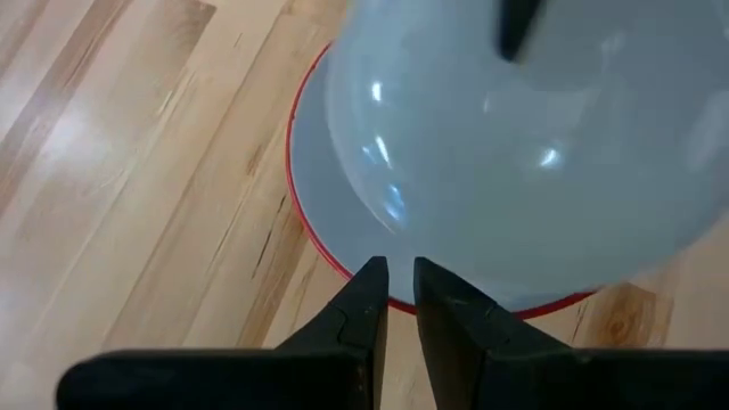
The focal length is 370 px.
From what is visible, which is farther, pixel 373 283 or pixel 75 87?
pixel 75 87

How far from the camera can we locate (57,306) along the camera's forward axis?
0.771 ft

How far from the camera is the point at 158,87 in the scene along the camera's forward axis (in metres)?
0.267

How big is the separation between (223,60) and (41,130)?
0.138 metres

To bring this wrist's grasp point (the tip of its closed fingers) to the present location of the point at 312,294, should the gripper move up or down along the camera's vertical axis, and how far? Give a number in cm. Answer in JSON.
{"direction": "down", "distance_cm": 3.6}

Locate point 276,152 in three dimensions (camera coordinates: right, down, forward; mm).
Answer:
(-63, -39, 256)

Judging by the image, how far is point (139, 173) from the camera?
253 mm

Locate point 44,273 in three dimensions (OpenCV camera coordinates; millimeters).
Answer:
(-212, 43, 240)

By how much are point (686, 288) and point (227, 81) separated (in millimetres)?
341

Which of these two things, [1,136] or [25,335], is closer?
[25,335]

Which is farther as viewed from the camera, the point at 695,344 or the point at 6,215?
the point at 6,215

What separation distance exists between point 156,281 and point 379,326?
220mm

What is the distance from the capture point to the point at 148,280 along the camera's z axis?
238 millimetres

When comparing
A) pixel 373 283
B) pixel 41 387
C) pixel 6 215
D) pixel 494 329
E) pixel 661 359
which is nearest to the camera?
pixel 661 359

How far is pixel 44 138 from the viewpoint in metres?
0.260

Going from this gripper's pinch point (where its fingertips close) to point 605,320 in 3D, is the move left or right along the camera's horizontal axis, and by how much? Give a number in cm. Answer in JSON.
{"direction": "right", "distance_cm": 14.0}

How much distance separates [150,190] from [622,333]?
0.322 metres

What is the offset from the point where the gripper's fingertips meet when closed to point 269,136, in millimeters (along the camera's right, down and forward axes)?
(-79, -70, 149)

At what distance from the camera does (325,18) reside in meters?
0.278

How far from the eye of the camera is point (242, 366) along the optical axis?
0.111 feet

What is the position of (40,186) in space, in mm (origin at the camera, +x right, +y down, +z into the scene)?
(-227, -16, 253)

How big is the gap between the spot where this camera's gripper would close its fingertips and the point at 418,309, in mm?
17

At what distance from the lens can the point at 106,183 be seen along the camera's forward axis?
9.93 inches

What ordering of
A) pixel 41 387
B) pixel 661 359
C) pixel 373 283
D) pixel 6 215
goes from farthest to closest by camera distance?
pixel 6 215 → pixel 41 387 → pixel 373 283 → pixel 661 359

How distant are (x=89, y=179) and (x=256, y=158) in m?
0.117

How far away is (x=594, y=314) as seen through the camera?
23.1 centimetres

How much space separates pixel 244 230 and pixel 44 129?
6.56 inches
